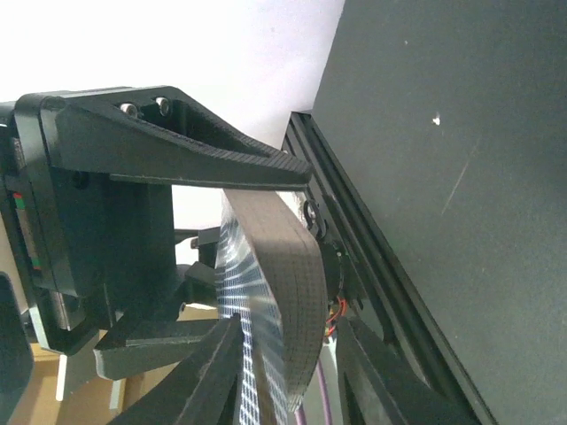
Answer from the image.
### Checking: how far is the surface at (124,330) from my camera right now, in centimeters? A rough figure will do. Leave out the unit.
14

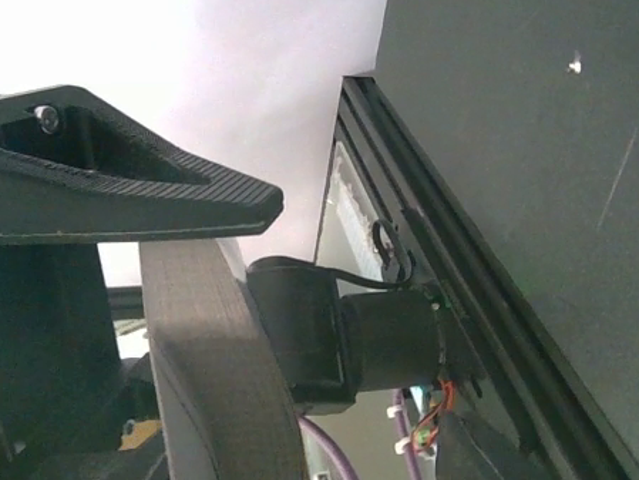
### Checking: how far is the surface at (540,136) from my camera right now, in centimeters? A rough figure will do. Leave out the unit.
27

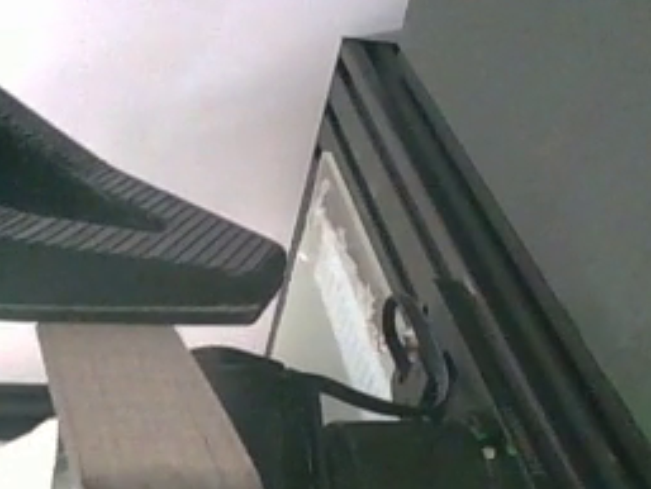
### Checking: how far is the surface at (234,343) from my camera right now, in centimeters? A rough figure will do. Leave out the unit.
73

